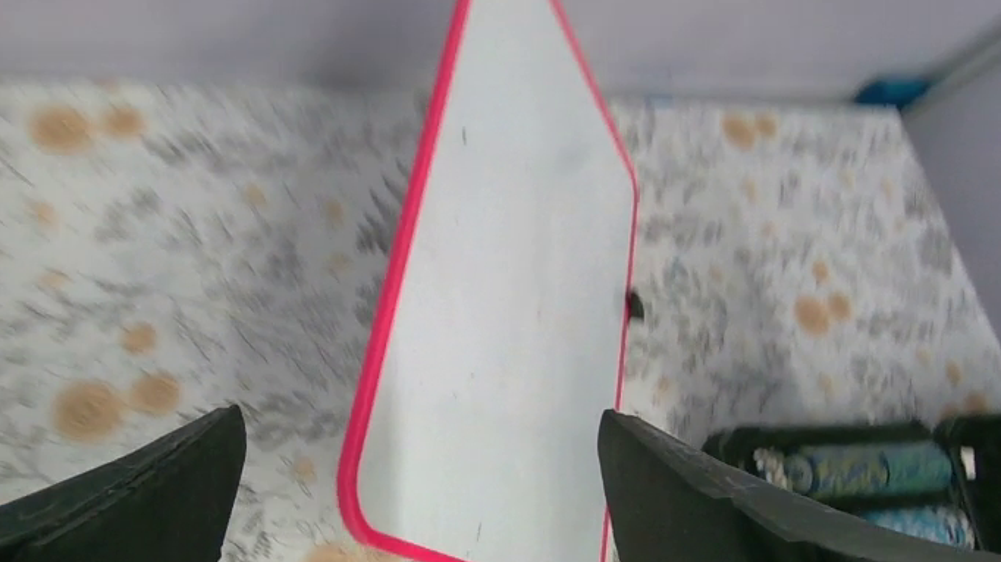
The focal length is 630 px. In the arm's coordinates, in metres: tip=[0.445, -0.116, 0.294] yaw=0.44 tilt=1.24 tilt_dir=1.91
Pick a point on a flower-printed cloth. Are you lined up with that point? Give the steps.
Flower-printed cloth: pixel (94, 247)
Where the gripper would land if it went straight down: (357, 476)
Error right in the picture ≈ -0.145 m
Error up in the picture ≈ 0.175 m
Picture right, in the arm's axes = (cos(yaw), sin(yaw)) = (cos(0.44), sin(0.44)) = (0.905, 0.426)
Picture up, in the arm's axes = (-sin(yaw), cos(yaw)) = (-0.426, 0.905)
Move = error right × picture right + error up × picture up = -0.145 × (0.905, 0.426) + 0.175 × (-0.426, 0.905) = (-0.206, 0.097) m
Target = tip + move = (0.445, -0.116) + (-0.206, 0.097) = (0.239, -0.019) m
Distance to move = √((-0.206)² + 0.097²) = 0.228 m
Lined up (within 0.02 m)? 0.228 ≥ 0.02, so no
